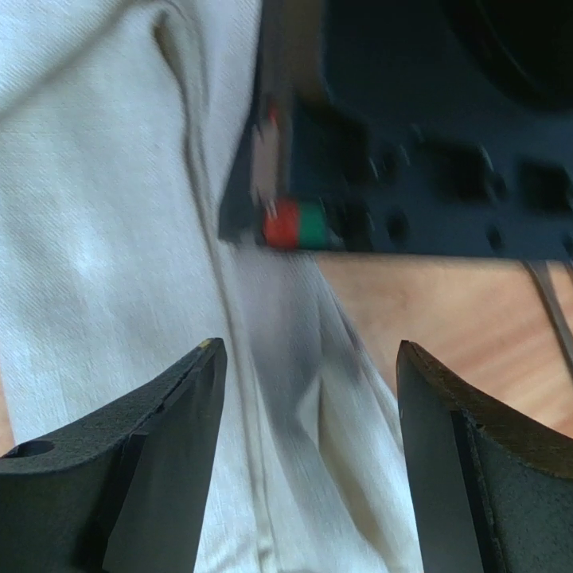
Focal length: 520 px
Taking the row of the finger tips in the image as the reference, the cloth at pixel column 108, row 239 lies above it.
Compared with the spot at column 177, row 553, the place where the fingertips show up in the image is higher.
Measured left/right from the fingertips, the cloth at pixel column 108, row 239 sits 7.2 centimetres left.
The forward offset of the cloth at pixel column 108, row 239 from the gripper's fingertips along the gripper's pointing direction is 4.8 centimetres.
